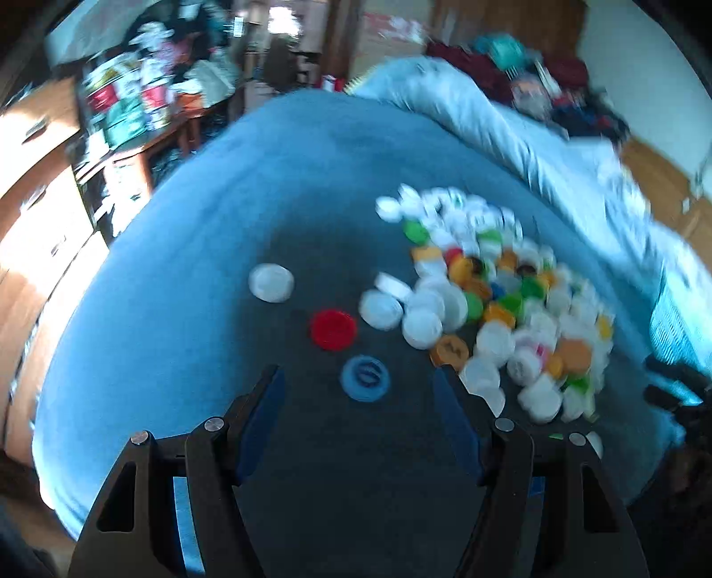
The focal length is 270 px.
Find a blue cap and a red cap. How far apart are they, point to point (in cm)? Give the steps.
Blue cap: pixel (365, 378), depth ≈ 17.6 cm
Red cap: pixel (333, 329), depth ≈ 19.4 cm
Offset across the image ≈ 3.8 cm
Depth offset = 19.4 − 17.6 = 1.8 cm
Straight-line distance = √(offset across the image² + depth offset²) = √(3.8² + 1.8²) = 4.2 cm
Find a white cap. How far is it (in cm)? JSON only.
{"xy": [272, 282], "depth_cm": 21.3}
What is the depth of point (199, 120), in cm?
93.8
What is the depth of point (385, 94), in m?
0.912
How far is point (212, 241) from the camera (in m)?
0.237
